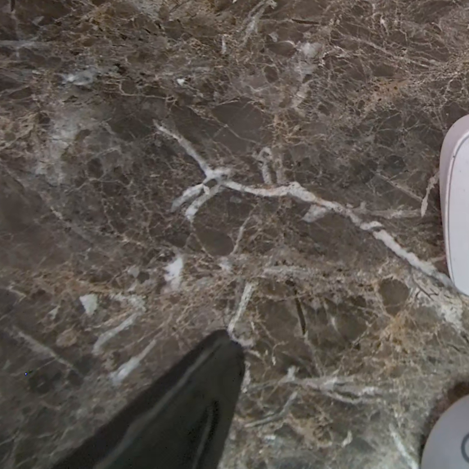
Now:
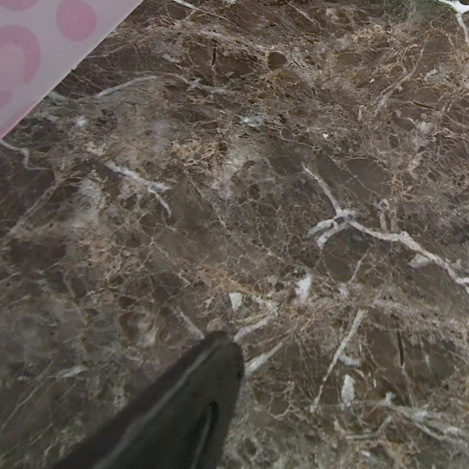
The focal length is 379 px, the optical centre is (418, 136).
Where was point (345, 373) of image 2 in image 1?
hidden
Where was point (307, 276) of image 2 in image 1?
[177, 258]
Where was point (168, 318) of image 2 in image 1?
[3, 342]
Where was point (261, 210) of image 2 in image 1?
[108, 189]
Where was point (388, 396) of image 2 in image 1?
[290, 371]
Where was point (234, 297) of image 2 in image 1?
[87, 300]
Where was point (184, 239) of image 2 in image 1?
[9, 244]
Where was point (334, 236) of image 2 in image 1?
[207, 203]
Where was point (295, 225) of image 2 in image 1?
[154, 199]
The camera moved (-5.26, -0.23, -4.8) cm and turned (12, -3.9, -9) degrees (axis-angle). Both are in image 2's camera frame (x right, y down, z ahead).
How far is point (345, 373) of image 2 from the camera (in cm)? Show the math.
Same point in image 1: hidden, so can't triangulate
Estimated depth ~ 21.4 cm
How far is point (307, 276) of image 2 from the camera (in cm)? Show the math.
Same point in image 1: (177, 258)
Lens distortion: small, but non-square pixels can throw off triangulation
Estimated depth ~ 23.7 cm
